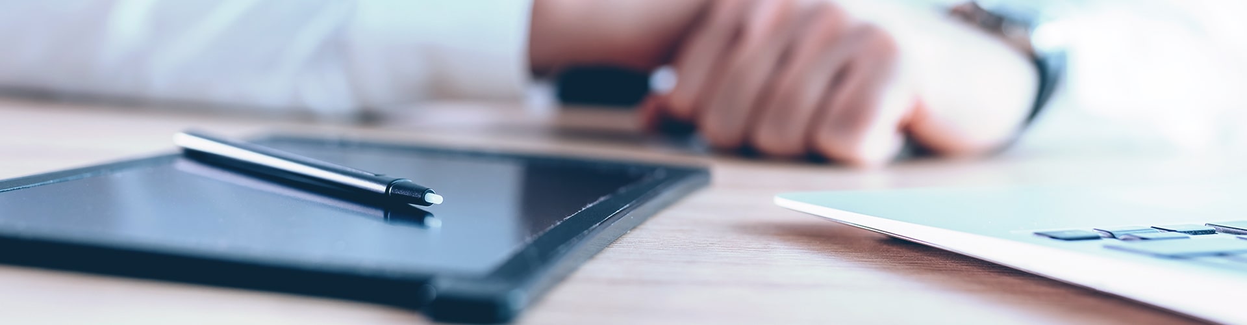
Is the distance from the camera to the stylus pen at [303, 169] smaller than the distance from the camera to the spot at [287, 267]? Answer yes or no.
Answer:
no
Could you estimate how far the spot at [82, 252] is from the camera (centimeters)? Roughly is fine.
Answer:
36
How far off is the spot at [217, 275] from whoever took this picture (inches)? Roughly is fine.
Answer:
14
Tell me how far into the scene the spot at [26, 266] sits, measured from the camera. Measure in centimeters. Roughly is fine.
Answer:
37
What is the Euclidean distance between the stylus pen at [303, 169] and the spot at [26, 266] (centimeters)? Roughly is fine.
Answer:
13
